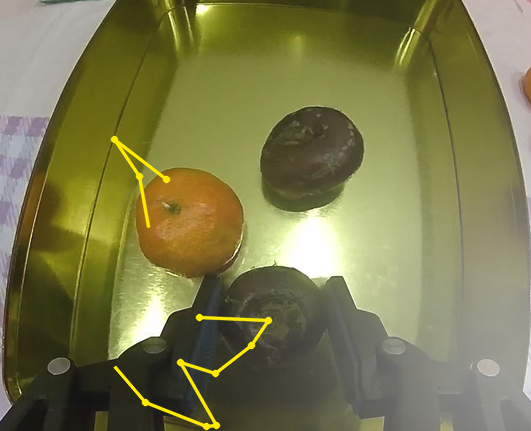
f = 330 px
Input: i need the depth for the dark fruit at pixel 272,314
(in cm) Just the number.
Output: 10.3
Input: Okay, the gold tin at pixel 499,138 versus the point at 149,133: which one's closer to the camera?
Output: gold tin at pixel 499,138
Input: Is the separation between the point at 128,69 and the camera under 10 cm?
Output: no
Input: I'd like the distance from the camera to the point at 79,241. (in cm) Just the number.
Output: 12.6
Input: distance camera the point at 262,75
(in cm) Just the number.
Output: 15.9
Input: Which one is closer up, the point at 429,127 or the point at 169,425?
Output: point at 169,425
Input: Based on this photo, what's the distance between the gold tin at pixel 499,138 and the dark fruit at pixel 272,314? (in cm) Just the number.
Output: 11.1
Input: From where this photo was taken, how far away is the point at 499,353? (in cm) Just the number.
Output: 8.9
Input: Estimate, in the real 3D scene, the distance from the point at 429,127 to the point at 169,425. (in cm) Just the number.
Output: 18.8
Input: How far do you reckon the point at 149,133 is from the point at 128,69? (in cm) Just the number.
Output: 3.8
